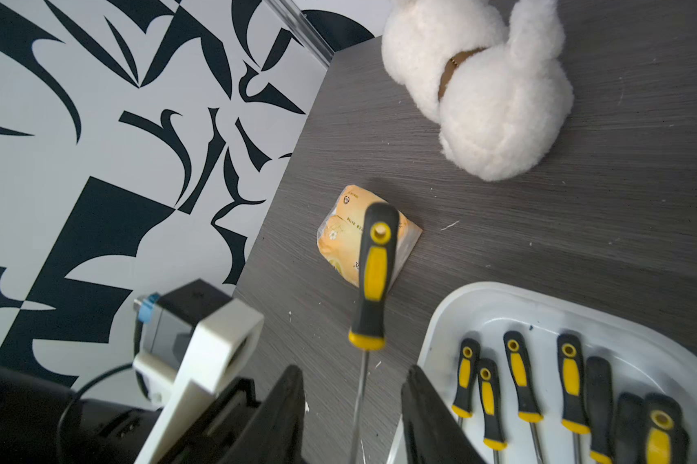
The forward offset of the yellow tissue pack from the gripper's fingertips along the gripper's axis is 26.9 cm.
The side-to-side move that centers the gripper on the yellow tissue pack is 2.6 cm left.
